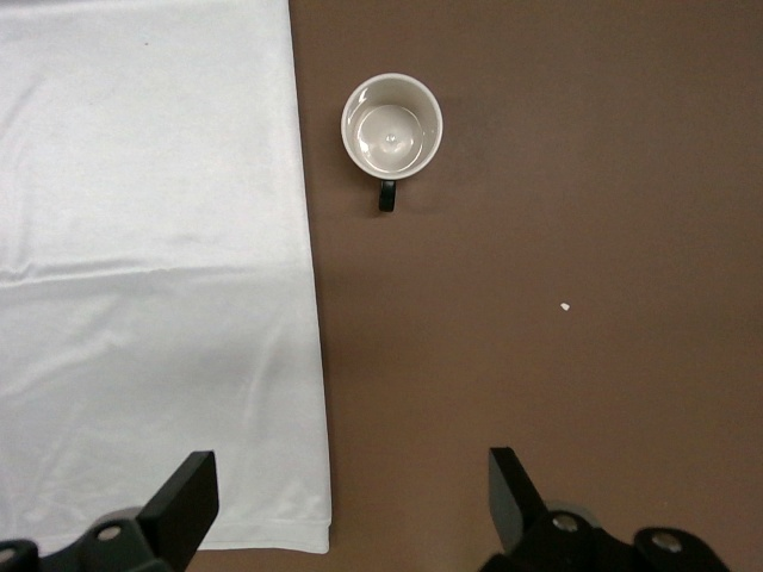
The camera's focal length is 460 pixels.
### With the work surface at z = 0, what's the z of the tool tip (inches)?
14.9

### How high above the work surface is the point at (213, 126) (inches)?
0.0

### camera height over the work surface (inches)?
20.9

